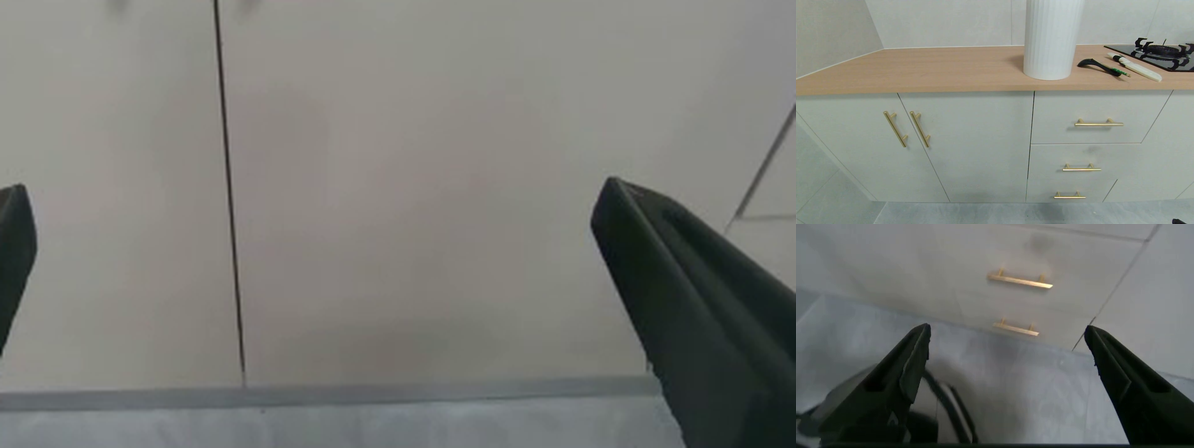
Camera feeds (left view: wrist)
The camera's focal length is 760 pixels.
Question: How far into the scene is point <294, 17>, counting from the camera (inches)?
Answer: Approximately 18.1 inches

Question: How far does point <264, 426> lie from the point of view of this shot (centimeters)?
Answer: Approximately 82.1 centimeters

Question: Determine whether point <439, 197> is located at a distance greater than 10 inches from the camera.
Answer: Yes

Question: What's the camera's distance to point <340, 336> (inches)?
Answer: Approximately 27.2 inches

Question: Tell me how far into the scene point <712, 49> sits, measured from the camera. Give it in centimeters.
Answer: Approximately 53.4 centimeters

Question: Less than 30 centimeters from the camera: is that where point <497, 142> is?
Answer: No

